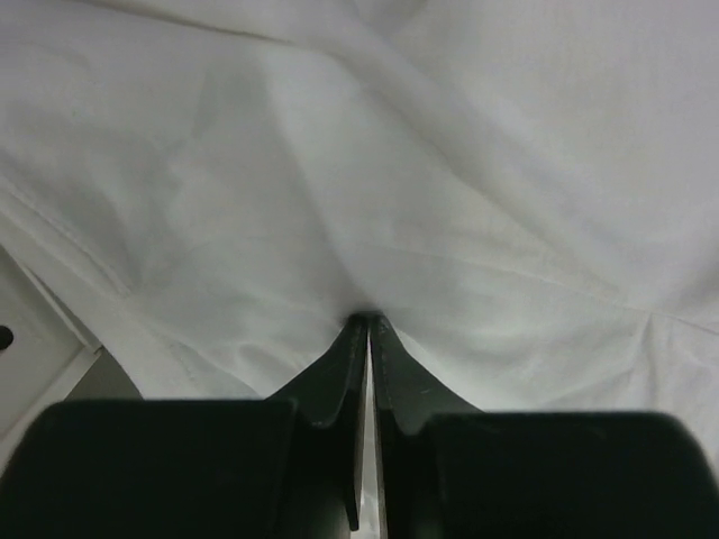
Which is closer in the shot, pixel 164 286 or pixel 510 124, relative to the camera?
pixel 510 124

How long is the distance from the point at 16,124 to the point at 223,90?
0.170 ft

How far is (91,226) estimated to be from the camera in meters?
0.123

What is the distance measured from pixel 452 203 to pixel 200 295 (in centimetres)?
7.9

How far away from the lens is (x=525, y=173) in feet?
0.379

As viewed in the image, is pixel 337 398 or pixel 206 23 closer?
pixel 337 398

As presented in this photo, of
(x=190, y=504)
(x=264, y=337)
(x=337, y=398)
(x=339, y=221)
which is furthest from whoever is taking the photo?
(x=264, y=337)

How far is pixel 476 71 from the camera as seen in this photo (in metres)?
0.104

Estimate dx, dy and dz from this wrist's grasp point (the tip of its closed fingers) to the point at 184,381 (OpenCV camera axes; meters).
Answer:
(-0.064, 0.020, 0.003)

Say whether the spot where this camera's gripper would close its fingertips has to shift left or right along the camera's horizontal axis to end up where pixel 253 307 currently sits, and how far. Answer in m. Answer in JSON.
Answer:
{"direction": "left", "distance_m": 0.036}

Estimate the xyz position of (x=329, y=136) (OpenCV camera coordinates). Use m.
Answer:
(-0.009, -0.034, 0.112)

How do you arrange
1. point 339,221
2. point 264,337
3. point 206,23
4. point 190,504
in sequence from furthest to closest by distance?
point 264,337 → point 339,221 → point 206,23 → point 190,504

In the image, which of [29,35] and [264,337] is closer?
[29,35]

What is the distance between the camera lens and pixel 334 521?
6.3 centimetres

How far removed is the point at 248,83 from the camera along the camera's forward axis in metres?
0.106

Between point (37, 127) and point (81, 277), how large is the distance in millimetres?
45

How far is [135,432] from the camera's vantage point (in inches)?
1.30

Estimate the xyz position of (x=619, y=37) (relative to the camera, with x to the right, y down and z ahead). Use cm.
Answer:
(6.0, -5.5, 10.3)

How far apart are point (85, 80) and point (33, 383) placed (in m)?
0.089

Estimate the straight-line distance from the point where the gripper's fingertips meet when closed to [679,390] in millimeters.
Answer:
112

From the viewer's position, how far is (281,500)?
3.2 centimetres

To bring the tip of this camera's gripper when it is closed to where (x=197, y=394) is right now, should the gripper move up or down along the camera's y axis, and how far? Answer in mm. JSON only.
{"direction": "down", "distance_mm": 25}

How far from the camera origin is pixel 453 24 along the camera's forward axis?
0.100 metres

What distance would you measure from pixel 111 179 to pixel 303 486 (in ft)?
0.351

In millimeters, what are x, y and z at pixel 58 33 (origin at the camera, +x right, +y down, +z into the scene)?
(-72, -56, 102)

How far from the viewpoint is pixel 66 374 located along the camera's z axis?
0.140 meters

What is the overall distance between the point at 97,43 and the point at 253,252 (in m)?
0.063
